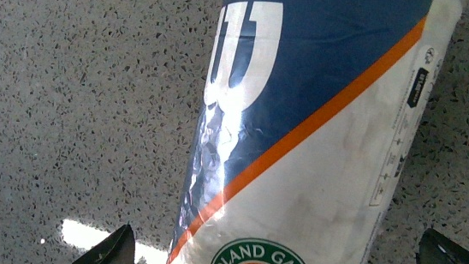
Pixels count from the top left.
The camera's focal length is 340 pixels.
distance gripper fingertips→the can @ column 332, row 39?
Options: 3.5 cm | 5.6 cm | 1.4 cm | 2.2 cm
5.6 cm
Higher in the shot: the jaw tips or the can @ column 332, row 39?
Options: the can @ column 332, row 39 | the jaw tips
the can @ column 332, row 39
